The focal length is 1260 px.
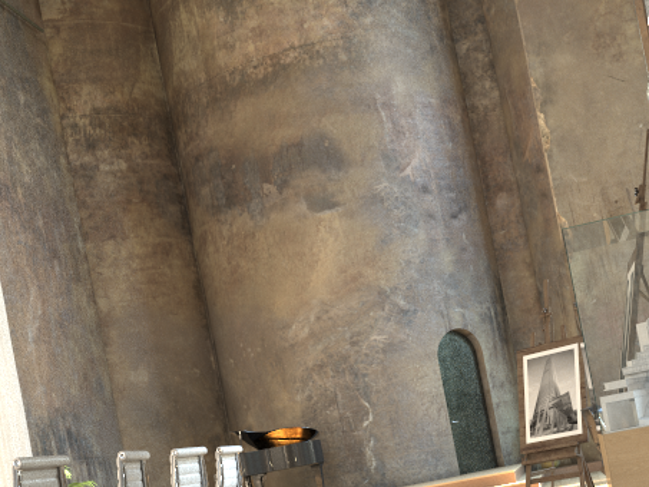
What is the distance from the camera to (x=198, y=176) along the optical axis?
21478mm

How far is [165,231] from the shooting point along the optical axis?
859 inches

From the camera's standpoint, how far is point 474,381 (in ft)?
66.5

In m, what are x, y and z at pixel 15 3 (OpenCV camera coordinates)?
(-4.90, -3.73, 20.58)

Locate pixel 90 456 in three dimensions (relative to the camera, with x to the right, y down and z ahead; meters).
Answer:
(-3.58, 3.22, 18.93)

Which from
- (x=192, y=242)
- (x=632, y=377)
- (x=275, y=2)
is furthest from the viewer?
(x=632, y=377)

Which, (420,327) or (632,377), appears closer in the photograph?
(420,327)

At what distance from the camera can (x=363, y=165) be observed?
66.2ft

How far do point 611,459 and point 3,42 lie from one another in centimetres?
1641

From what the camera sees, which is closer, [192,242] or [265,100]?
[265,100]

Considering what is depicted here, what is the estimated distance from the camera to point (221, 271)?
69.1ft

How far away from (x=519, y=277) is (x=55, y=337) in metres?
7.74

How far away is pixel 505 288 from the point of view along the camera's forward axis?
70.0 ft

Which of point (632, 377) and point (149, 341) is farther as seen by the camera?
point (632, 377)

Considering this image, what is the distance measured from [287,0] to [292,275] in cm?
428

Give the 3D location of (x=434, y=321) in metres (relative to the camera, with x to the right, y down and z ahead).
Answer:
(1.73, 1.23, 19.93)

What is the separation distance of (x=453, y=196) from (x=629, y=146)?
26.0ft

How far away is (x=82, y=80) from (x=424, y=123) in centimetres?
577

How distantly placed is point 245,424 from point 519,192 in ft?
19.5

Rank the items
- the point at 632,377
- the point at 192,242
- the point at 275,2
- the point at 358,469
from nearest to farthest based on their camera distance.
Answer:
1. the point at 358,469
2. the point at 275,2
3. the point at 192,242
4. the point at 632,377

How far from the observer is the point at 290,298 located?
2007 cm

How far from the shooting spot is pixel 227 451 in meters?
6.78

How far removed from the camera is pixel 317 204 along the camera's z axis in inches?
791
